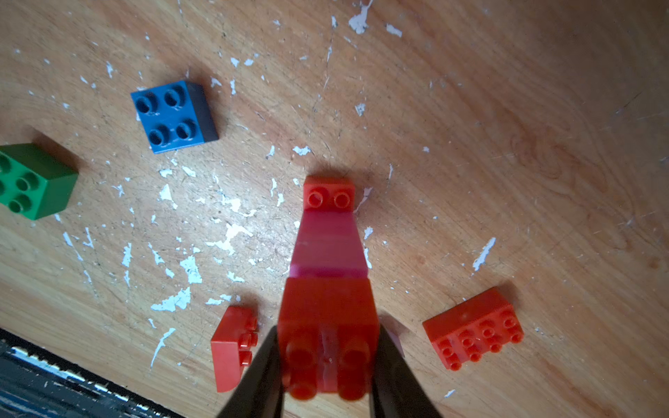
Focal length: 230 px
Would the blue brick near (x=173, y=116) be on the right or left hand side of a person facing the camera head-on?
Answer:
right
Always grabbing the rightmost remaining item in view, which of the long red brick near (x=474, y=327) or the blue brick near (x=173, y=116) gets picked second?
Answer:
the blue brick
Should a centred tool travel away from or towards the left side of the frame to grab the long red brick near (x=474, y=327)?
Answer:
away from
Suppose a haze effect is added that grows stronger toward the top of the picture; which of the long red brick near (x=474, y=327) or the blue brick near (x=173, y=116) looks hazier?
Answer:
the blue brick
